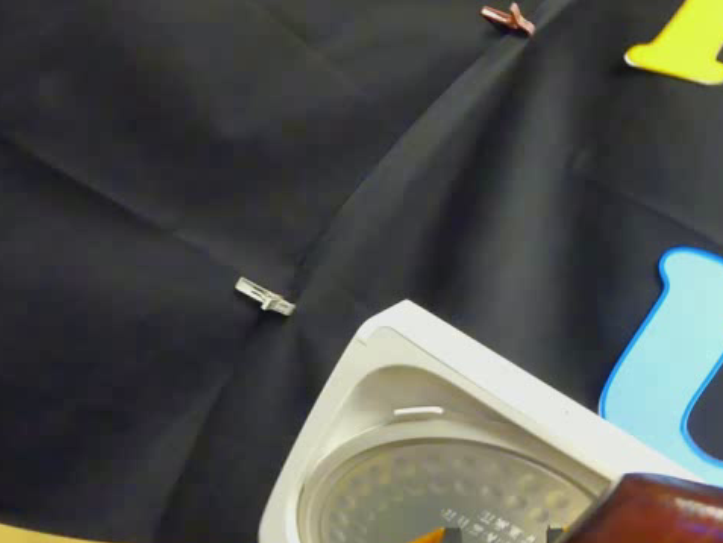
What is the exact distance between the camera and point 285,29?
74.4 cm

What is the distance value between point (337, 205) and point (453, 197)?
0.765 ft

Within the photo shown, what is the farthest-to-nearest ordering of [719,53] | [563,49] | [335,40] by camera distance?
[335,40]
[563,49]
[719,53]

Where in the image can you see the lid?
(440, 484)

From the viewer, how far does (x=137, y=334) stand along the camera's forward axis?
0.84 metres

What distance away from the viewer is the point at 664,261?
50.8 centimetres

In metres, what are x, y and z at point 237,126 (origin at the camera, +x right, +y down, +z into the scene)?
(-0.227, -0.279, 0.791)

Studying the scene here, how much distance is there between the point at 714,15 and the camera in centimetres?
57.0

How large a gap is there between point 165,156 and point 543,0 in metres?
0.82

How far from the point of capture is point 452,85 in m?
0.79

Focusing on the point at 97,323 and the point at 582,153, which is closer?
the point at 582,153

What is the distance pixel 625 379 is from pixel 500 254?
0.810 feet

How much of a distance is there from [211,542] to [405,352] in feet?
2.65

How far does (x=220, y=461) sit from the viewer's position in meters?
0.76

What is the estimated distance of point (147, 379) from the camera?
844mm

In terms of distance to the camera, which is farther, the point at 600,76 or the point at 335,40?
the point at 335,40

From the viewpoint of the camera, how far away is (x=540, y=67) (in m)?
0.70

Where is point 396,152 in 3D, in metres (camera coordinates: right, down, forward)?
(0.049, -0.218, 0.768)
